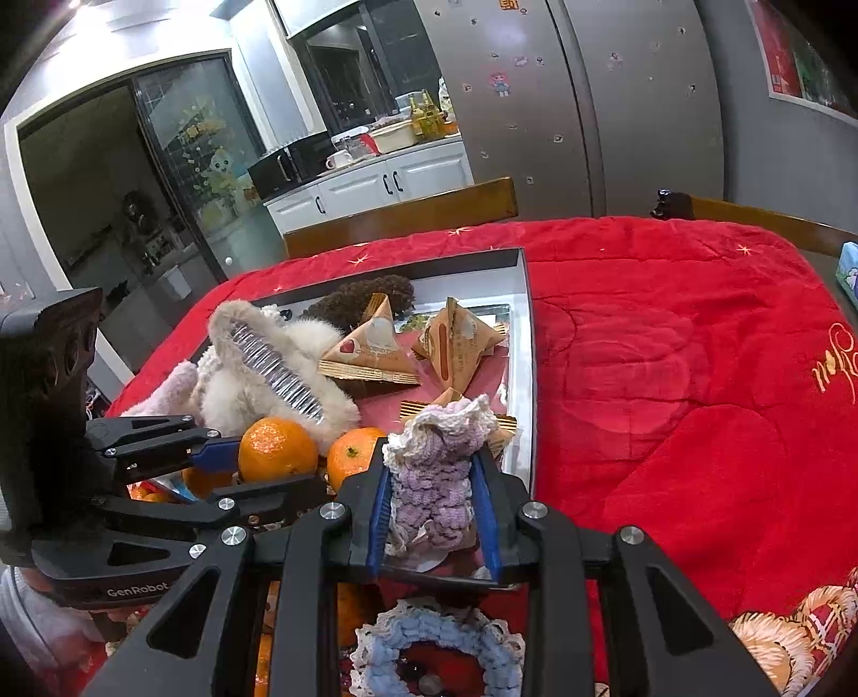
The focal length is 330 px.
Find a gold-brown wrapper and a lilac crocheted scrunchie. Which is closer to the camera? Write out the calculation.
Gold-brown wrapper: at (454, 340), depth: about 16.4 cm
Lilac crocheted scrunchie: at (427, 458), depth: about 10.8 cm
Comparison: 10.8 < 16.4
Closer: lilac crocheted scrunchie
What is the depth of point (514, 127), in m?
0.801
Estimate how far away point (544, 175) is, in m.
0.883
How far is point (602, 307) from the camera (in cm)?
21.1
